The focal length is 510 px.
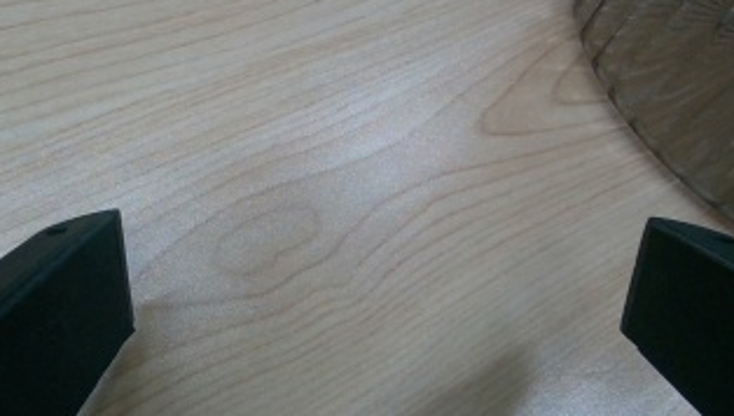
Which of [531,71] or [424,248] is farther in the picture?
[531,71]

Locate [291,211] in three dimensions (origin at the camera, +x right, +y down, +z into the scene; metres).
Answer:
(-0.018, 0.001, 0.116)

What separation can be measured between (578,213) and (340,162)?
0.062 metres

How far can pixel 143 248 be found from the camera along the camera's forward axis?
0.104 meters

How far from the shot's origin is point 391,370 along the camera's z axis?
0.104 meters

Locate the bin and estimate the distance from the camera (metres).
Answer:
(723, 87), 0.129 metres

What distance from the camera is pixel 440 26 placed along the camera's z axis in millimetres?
156

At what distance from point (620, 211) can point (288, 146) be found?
0.287 feet

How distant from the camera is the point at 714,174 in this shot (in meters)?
0.138

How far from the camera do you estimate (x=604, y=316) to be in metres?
0.121

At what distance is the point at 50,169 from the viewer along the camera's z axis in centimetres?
10.8

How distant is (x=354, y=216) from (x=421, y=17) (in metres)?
0.073

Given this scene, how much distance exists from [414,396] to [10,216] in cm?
9.2

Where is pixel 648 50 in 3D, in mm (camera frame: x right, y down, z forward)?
(76, -43, 143)

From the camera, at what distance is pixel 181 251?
0.106 m

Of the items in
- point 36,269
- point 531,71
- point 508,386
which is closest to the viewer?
point 36,269

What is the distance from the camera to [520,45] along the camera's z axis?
0.522 feet

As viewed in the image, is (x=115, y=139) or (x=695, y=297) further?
(x=115, y=139)
